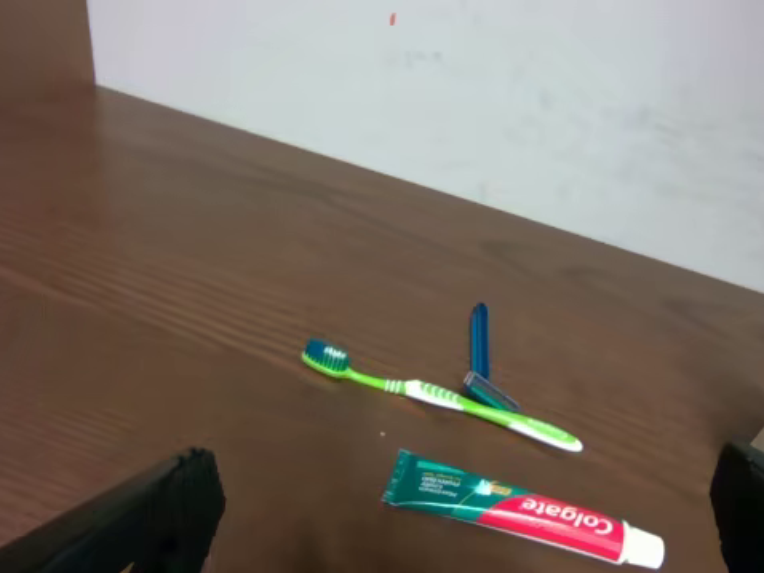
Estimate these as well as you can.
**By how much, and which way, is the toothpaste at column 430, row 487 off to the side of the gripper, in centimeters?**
Around 1.2 centimeters left.

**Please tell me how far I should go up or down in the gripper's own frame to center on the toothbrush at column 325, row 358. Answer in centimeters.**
Move the gripper 11.2 centimeters down.

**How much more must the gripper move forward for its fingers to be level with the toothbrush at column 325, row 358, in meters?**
The toothbrush at column 325, row 358: 0.205 meters.

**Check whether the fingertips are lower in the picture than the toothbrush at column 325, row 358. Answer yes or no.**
Yes.

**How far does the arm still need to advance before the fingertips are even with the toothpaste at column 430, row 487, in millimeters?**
125 millimeters.

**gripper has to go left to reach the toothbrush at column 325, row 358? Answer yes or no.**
yes

